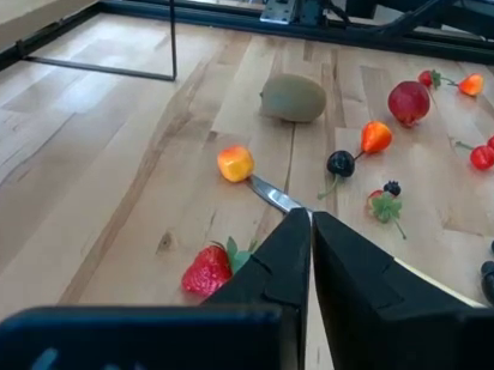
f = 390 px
**With the strawberry @ x=209, y=272 as the goal, is the required motion of the kiwi to the left or to the right in the image?**
Left.

**Does the kiwi measure over 10cm across?**
No.

**When the strawberry @ x=209, y=272 is moved to the kiwi, is the motion up or down in the image?**
Up.

**hey, quick one: if someone slid the strawberry @ x=209, y=272 over to the kiwi, would it be getting closer to the camera or farther from it?**
Farther.

